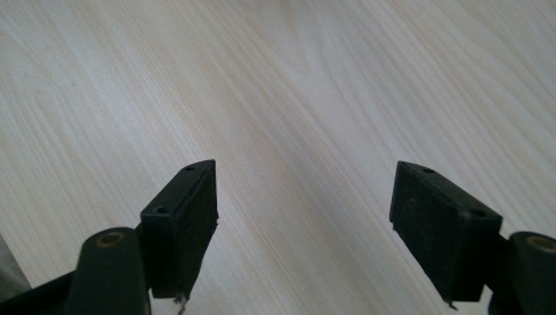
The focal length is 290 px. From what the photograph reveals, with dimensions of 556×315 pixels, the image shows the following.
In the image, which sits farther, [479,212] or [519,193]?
[519,193]

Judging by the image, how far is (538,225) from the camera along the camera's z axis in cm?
19.8

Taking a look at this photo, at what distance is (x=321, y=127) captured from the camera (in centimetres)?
20.2

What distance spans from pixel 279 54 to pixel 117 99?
119 mm

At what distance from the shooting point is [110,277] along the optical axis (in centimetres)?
5.5

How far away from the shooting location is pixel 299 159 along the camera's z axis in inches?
7.87

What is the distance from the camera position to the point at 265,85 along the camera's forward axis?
0.666ft

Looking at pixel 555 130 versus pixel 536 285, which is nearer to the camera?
pixel 536 285

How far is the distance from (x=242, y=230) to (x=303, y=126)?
0.273 ft

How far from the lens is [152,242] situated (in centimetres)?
6.8

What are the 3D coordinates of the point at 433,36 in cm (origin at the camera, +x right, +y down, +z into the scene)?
(11.3, -8.8, 20.7)

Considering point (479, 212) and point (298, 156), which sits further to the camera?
point (298, 156)

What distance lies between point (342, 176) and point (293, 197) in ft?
0.121

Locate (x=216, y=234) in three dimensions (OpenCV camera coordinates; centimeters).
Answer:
(-4.2, 5.3, 19.6)

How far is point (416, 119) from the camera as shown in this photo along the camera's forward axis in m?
0.203

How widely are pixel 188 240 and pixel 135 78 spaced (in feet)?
0.551

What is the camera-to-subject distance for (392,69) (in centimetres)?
20.5
